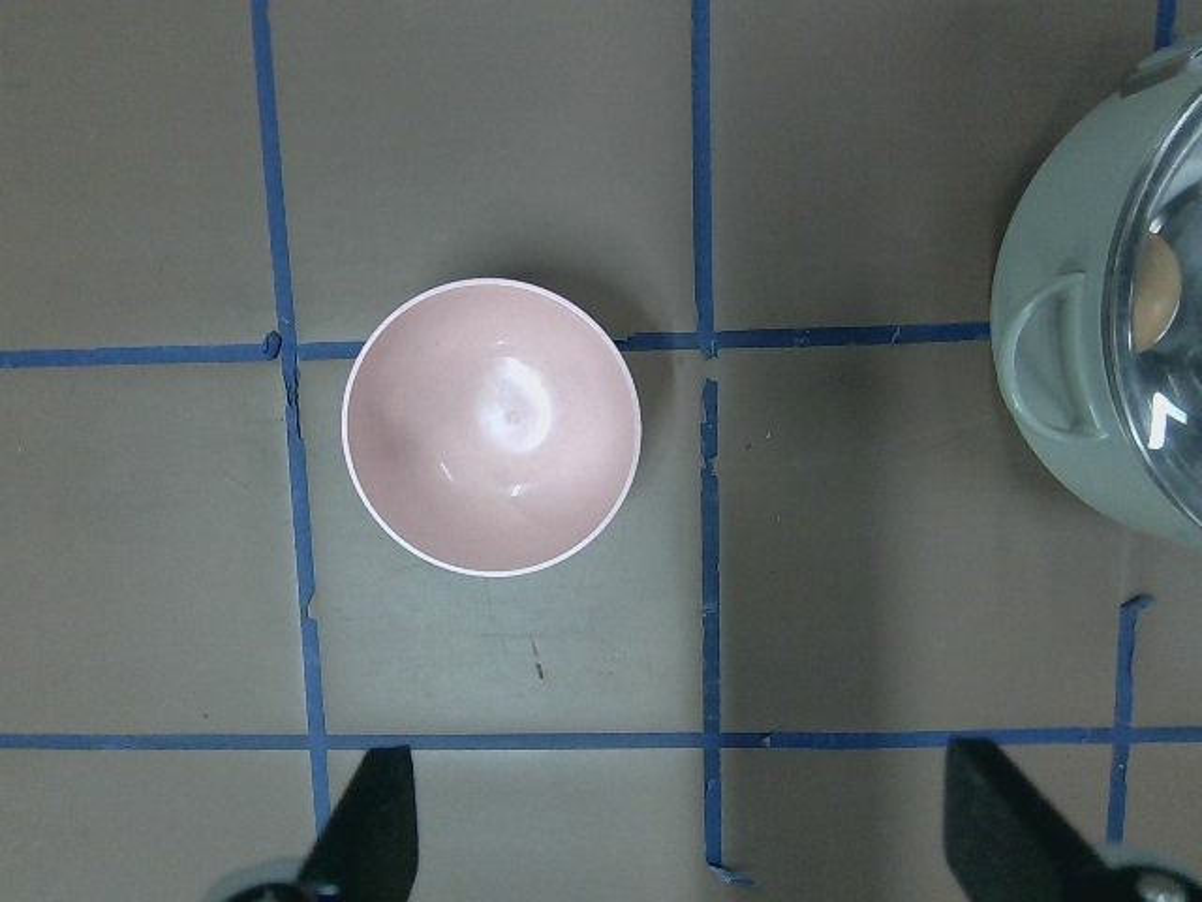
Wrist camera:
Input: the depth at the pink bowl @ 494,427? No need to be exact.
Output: 19 in
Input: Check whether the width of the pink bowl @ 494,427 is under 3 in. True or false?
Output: false
